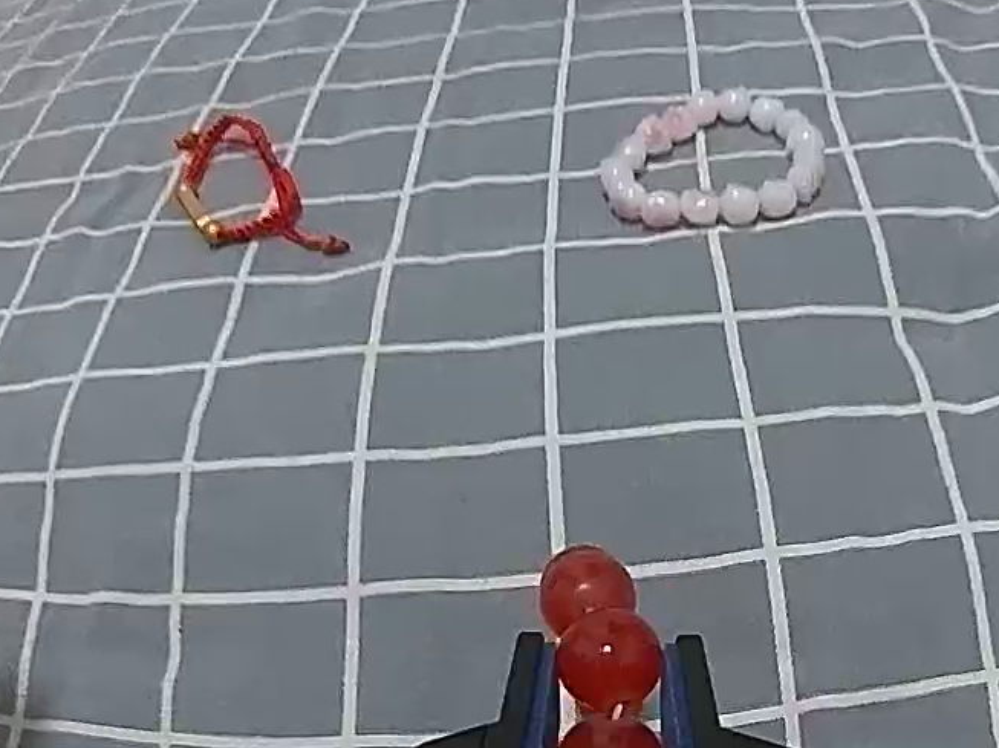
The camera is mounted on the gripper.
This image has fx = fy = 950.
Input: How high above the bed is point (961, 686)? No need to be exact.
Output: 0 millimetres.
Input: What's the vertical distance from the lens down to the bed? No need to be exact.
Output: 194 millimetres.
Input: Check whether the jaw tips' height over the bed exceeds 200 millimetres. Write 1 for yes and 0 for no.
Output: 0.
